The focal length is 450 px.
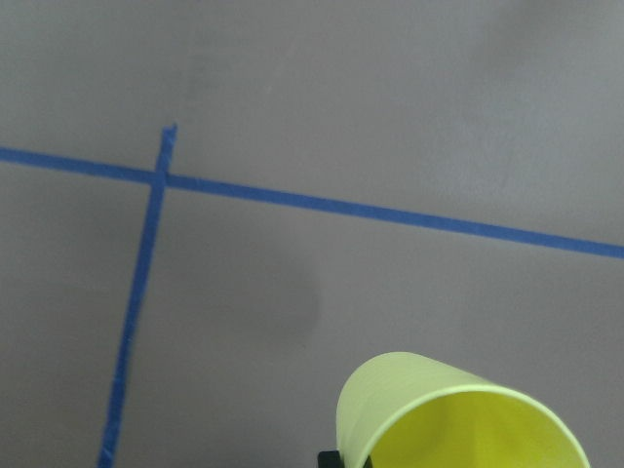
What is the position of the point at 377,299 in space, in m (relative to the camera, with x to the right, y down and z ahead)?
(0.049, 0.048, 0.342)

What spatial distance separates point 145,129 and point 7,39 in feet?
0.407

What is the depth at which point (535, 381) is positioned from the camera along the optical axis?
348 mm

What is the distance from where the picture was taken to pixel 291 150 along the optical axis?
13.61 inches

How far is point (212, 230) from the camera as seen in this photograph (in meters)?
0.338

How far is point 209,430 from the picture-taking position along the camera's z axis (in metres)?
0.324

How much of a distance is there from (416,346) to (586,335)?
0.448ft

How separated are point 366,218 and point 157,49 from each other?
20.4 cm

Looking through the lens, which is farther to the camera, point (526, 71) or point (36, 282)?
point (526, 71)

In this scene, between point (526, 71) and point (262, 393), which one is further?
point (526, 71)

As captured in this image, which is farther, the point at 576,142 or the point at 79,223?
the point at 576,142

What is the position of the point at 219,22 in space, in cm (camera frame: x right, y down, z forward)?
(-7.1, -16.5, 35.0)

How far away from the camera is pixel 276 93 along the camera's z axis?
0.349m

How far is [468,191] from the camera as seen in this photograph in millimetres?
355

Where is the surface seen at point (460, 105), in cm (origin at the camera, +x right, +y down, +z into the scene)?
(11.8, -10.4, 36.0)

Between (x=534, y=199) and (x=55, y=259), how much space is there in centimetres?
36.7

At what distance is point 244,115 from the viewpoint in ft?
1.132

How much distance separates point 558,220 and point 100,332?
35.8 cm

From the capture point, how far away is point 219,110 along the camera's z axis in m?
0.344

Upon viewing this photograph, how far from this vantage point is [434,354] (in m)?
0.343

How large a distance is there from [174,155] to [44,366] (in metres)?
0.177
